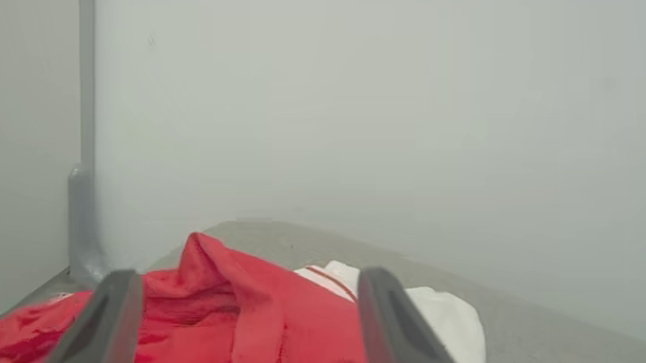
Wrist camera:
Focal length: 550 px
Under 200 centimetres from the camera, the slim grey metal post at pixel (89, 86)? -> Yes
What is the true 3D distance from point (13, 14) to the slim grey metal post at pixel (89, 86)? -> About 168 millimetres
